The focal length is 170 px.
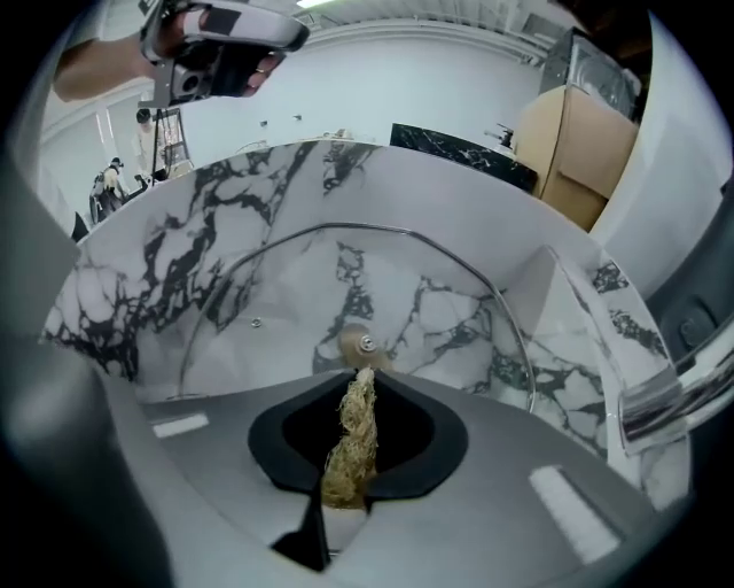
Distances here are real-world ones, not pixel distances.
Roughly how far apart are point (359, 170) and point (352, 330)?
0.204m

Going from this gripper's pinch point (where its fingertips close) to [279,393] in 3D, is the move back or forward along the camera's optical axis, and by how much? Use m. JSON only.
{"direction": "back", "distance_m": 0.036}

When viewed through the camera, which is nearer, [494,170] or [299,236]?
[299,236]

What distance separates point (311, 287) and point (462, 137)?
65.5 centimetres

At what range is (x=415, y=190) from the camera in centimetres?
19.1

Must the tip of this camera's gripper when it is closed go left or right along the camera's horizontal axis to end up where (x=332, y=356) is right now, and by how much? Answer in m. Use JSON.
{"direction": "left", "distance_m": 0.030}

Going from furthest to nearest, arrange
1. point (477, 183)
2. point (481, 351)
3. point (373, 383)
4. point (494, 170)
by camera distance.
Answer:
point (494, 170) > point (481, 351) > point (477, 183) > point (373, 383)

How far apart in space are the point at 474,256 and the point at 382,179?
0.527 feet

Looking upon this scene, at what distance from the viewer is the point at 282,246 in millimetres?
217

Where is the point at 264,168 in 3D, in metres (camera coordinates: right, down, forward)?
(-0.103, -0.121, 0.139)

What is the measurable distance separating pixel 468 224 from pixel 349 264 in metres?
0.179

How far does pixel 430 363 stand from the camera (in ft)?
0.602

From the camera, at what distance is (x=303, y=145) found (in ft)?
0.544

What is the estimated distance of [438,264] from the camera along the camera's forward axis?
0.249m

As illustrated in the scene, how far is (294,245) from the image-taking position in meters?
0.239

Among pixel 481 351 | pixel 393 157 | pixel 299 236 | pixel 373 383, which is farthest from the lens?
pixel 299 236

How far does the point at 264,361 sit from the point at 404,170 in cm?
26.7

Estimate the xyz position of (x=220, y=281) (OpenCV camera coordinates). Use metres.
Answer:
(-0.149, -0.006, 0.146)

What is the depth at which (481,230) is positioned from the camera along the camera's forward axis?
188mm

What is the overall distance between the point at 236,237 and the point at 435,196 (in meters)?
0.225

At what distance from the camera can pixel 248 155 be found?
116mm

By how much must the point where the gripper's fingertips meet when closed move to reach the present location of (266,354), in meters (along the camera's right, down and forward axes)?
(-0.100, 0.018, 0.058)

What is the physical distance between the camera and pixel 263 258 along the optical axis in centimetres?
19.3

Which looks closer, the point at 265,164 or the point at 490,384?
the point at 265,164

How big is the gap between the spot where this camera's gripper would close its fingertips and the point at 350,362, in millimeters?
62

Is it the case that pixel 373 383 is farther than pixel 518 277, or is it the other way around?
pixel 518 277

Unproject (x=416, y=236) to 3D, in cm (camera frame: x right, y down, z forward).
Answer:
(7.0, -7.3, 23.1)
